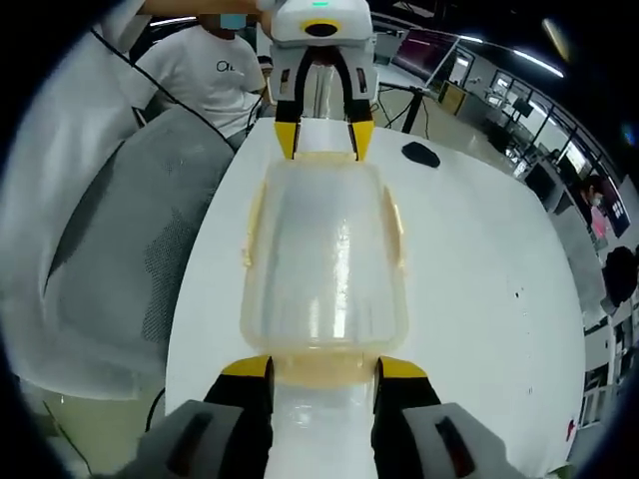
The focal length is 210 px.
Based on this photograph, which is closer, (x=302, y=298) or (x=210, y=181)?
(x=302, y=298)

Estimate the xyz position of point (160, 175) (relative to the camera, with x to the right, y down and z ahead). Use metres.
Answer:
(-0.268, -0.133, 0.256)

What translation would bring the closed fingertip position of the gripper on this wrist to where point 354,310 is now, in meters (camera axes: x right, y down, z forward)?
(0.018, -0.006, 0.051)

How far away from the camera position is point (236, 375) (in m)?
0.08

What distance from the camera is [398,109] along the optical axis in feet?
7.79

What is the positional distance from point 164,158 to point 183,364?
1.076 feet

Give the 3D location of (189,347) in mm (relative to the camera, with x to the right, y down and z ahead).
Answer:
(-164, 115, 205)

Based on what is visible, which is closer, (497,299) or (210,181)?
(497,299)

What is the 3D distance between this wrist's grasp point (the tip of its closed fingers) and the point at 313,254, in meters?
0.09

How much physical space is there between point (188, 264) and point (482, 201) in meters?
0.64

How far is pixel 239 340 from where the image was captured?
0.722 feet

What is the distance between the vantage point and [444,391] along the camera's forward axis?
7.93 inches

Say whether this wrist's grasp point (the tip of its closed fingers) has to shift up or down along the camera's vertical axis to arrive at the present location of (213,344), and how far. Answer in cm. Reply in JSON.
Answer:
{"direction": "down", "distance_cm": 5.3}

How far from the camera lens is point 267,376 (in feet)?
0.27

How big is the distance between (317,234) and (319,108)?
1.86 metres

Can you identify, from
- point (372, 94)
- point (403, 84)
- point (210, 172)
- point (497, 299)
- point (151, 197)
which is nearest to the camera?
point (372, 94)

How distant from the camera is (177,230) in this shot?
0.29m

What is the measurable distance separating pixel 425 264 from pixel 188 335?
1.148 feet

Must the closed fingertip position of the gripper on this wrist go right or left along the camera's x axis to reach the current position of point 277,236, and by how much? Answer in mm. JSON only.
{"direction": "left", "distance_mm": 55}

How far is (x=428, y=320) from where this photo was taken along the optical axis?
0.25m

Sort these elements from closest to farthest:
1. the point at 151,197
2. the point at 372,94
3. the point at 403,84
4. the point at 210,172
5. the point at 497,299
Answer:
the point at 372,94 < the point at 151,197 < the point at 497,299 < the point at 210,172 < the point at 403,84

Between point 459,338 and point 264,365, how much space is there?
0.28 m

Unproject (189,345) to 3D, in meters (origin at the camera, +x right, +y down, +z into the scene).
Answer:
(-0.164, 0.113, 0.206)

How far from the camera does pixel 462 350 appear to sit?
0.23 meters

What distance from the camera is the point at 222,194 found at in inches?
12.98

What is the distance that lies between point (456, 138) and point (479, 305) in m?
3.51

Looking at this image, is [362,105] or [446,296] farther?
[446,296]
